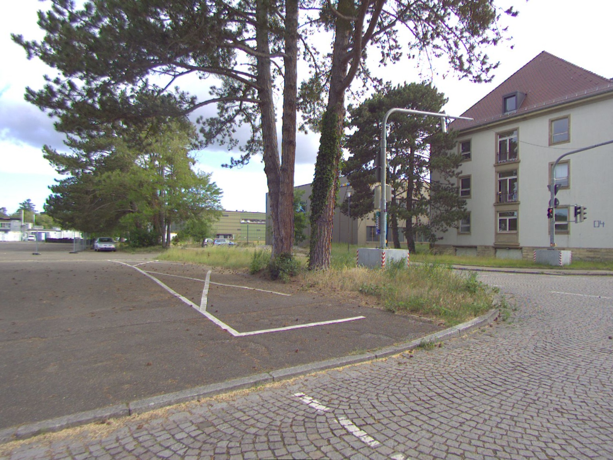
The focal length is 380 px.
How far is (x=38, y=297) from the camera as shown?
768 cm

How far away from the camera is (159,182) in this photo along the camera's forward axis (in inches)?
1436

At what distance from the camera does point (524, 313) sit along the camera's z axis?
7.86m

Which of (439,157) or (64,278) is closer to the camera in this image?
(64,278)

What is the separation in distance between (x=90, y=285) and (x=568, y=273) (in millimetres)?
18257

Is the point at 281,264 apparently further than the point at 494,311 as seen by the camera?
Yes

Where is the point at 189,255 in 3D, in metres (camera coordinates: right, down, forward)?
(-6.51, 1.34, 20.76)

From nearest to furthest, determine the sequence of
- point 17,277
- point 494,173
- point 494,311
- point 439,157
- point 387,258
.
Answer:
point 494,311, point 17,277, point 387,258, point 439,157, point 494,173

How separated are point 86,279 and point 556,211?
3635 centimetres

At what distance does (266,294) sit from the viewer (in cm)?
871

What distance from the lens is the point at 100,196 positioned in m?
47.2

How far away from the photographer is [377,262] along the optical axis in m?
14.0

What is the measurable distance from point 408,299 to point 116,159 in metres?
40.8

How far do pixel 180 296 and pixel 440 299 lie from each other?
5.44 meters

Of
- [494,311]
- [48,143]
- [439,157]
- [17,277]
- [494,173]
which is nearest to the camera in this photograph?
[494,311]

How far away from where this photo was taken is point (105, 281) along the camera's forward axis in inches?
392

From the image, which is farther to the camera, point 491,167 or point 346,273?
point 491,167

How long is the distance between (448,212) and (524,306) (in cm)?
2594

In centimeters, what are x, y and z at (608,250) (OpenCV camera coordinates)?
(2198, 141, 2818)

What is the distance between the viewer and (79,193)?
1509 inches

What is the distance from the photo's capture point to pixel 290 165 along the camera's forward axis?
1241 centimetres

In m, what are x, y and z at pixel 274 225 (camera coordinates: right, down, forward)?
(-1.08, -0.12, 12.70)

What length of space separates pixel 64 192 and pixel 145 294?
38.7m
